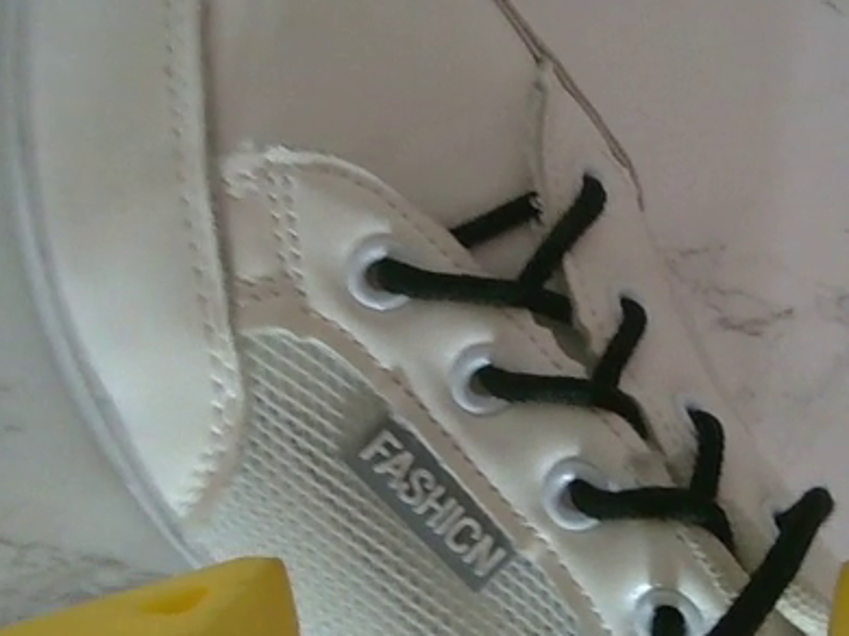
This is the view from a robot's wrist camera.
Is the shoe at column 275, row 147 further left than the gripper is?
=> Yes
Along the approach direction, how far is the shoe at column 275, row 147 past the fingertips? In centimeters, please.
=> Roughly 3.5 centimeters
